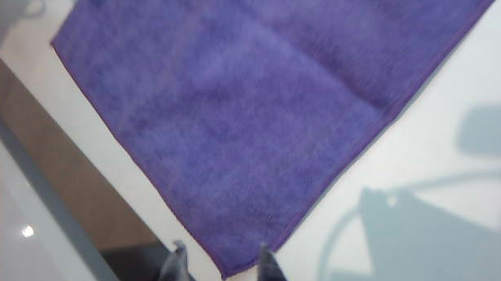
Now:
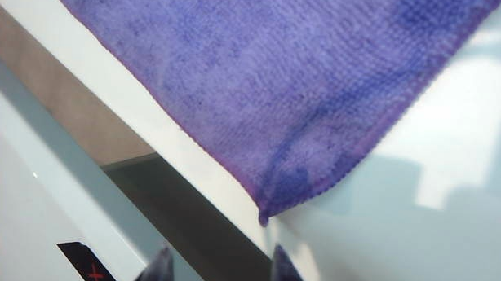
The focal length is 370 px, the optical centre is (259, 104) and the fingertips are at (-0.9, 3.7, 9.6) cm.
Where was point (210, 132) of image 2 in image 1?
[197, 222]
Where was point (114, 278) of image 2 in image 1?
out of view
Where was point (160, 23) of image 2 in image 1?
[177, 154]
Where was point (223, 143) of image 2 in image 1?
[204, 230]
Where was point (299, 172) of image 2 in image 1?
[248, 251]
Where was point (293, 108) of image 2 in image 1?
[247, 211]
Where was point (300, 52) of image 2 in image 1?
[254, 181]
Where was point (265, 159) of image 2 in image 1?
[229, 241]
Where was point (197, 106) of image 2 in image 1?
[192, 205]
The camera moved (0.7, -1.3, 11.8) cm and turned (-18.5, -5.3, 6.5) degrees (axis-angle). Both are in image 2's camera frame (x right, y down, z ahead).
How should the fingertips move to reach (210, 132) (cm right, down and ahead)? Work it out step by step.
Same point in image 1: (197, 222)
Lens distortion: small, but there's too little parallax to triangulate reliably
Depth ≈ 14.8 cm
Right of the camera = (x - centre x) · depth / focal length = (210 - 259) · 14.8 / 370 = -2.0 cm
Down from the camera = (y - centre y) · depth / focal length = (132 - 104) · 14.8 / 370 = 1.1 cm
Offset = (right, down, depth) - fingertips = (-2.0, 1.1, 14.8) - (-0.9, 3.7, 9.6) = (-1.1, -2.6, 5.2) cm
Would the fingertips close on that exact spot? no
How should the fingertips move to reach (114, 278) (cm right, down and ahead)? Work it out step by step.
Same point in image 1: out of view, so can't triangulate
Depth ≈ 22.4 cm
Right of the camera ≈ -8.7 cm
Down from the camera ≈ 10.4 cm
Offset = (right, down, depth) - fingertips = (-8.7, 10.4, 22.4) - (-0.9, 3.7, 9.6) = (-7.8, 6.7, 12.8) cm
Would the fingertips close on that exact spot? no
